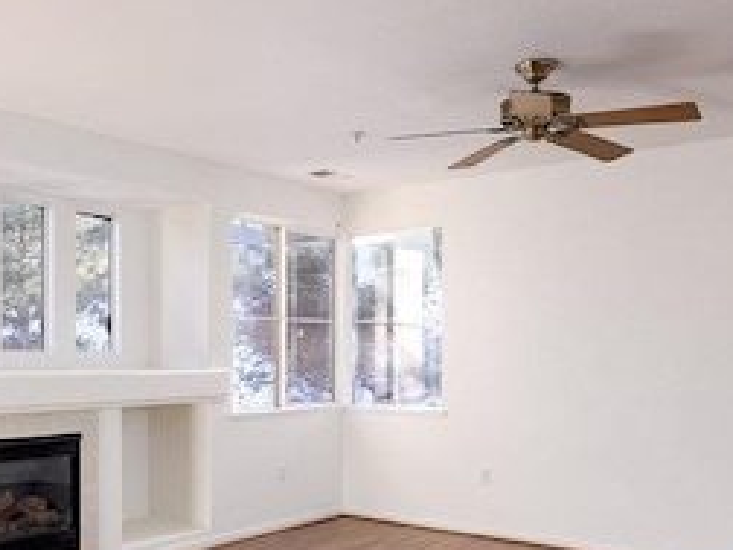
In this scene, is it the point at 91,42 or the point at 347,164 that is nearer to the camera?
the point at 91,42

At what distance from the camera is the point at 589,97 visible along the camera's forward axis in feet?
16.7

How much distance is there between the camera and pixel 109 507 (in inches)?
212

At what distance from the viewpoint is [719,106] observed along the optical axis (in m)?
5.40

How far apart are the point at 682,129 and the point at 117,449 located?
3909 mm

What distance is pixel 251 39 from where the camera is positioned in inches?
153

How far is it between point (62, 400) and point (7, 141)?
1.50 metres

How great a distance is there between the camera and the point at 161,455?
627 cm

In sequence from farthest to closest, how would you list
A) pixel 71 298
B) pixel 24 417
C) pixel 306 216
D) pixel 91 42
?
pixel 306 216
pixel 71 298
pixel 24 417
pixel 91 42

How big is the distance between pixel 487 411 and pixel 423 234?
4.85 feet

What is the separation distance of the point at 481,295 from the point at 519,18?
336 cm

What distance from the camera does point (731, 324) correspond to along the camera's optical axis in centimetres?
611

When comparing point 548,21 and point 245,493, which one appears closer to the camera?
point 548,21

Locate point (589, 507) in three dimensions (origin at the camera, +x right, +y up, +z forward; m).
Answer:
(1.47, -1.62, 6.45)

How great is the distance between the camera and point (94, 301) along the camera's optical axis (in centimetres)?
598

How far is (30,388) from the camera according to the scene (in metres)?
4.69

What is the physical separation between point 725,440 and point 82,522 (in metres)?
4.02

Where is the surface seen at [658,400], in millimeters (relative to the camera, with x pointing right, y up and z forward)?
(1827, -844, 6299)

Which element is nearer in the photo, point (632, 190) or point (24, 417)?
point (24, 417)

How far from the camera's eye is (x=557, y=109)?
13.8ft

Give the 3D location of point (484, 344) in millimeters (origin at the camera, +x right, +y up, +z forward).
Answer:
(817, -540, 6938)

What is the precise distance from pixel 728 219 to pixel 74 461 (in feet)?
14.1

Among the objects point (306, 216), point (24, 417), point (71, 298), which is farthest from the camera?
point (306, 216)
